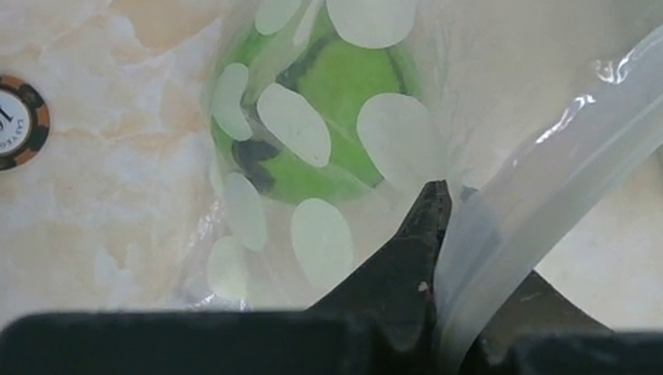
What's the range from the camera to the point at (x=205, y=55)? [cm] 29.5 centimetres.
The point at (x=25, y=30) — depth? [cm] 28.9 centimetres.
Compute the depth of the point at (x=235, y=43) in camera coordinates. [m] 0.292 metres.
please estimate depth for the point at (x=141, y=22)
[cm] 29.2 centimetres.
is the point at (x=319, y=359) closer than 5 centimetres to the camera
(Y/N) Y.
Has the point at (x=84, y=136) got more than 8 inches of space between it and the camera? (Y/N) Y.
